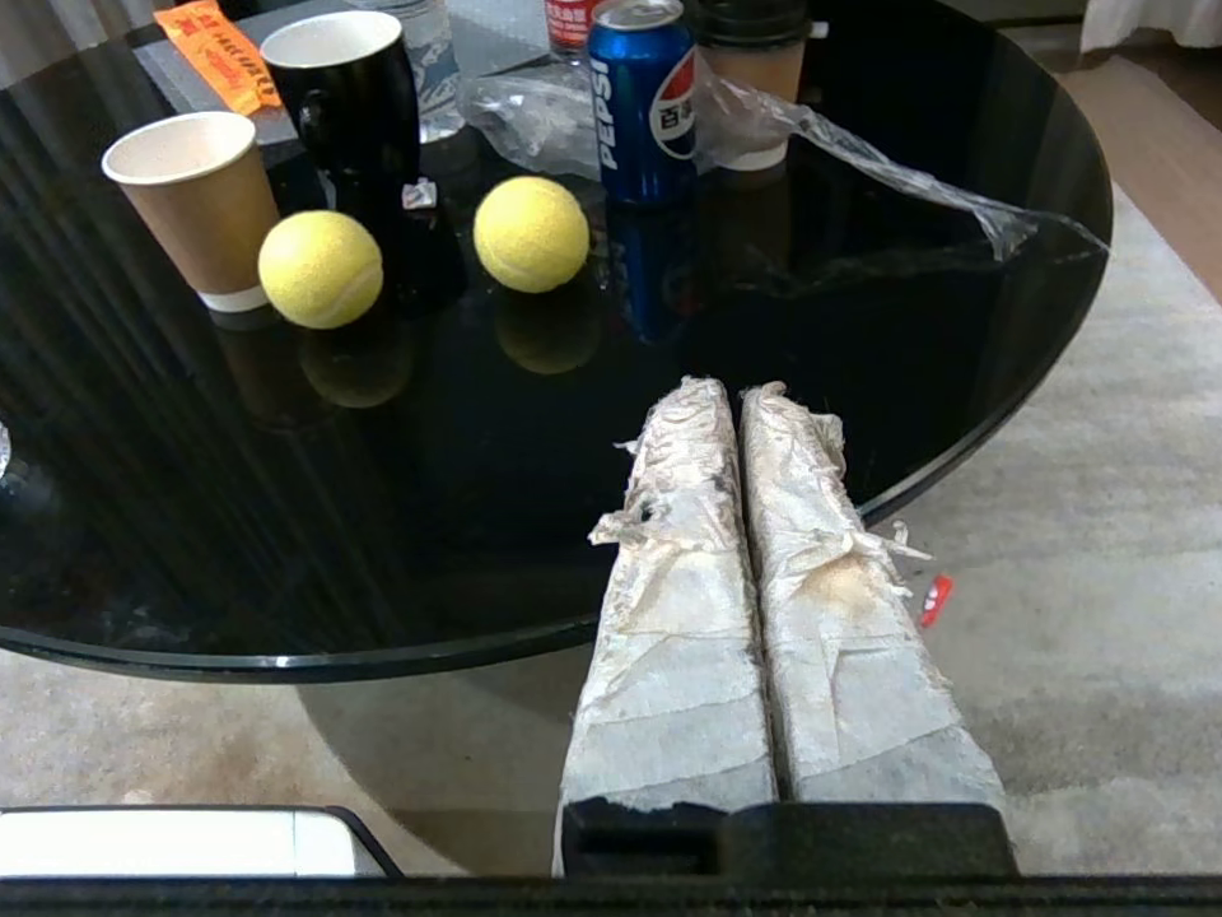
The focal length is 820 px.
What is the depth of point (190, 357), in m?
0.478
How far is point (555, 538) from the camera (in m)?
0.374
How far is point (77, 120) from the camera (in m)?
0.703
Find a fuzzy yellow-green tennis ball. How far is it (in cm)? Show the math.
Position in the image: (532, 233)
Opposite edges: (531, 177), (531, 292)
Size in pixels = 292 - 177 = 115 px
Actual size: about 6.4 cm
Depth = focal length * actual size / size in pixels = 820 * 6.4 / 115 = 45.6 cm
